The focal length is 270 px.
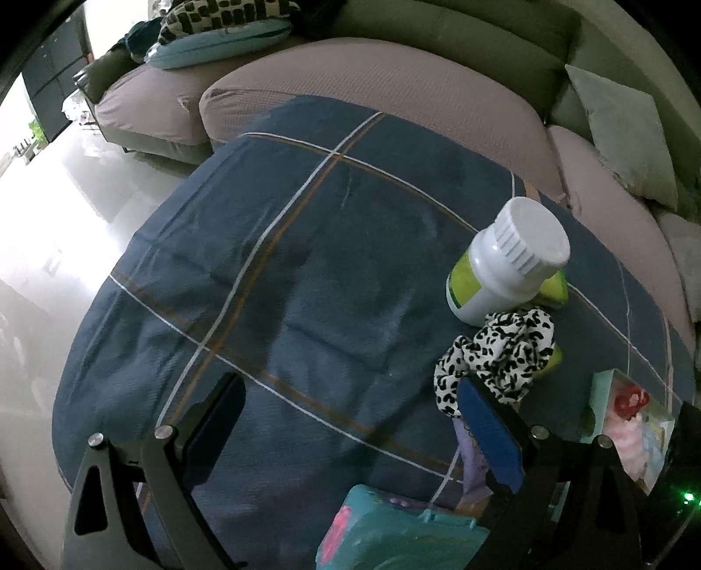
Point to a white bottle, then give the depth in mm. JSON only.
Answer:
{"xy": [503, 263], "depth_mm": 137}

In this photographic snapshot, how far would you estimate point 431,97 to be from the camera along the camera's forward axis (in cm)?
34.9

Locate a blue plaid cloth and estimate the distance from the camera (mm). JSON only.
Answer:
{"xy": [307, 272], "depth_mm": 193}

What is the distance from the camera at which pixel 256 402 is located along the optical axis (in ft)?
0.527

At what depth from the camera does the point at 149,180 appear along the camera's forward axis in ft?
2.607

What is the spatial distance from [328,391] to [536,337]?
14.1 centimetres

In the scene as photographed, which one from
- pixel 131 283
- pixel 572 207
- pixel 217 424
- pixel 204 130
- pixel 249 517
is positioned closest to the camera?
pixel 217 424

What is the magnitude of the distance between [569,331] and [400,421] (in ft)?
0.633

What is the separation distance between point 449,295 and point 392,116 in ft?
0.883

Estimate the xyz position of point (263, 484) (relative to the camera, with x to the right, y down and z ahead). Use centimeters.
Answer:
(-5.5, 11.7, 13.7)

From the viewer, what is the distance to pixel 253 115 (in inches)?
15.73

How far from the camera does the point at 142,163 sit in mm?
833

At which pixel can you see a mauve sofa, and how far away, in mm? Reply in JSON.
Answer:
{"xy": [376, 84], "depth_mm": 350}

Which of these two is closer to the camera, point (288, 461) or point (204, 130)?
point (288, 461)

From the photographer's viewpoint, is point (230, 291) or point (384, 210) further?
point (384, 210)

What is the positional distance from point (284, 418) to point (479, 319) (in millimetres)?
153

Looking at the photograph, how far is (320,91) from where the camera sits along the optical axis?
13.52 inches

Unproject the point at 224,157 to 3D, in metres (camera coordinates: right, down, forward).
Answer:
(-0.130, -0.150, 0.230)

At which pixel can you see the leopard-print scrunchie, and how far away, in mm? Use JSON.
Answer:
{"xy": [500, 355], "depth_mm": 138}

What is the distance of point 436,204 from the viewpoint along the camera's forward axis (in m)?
0.235

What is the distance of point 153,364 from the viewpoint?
15.3cm
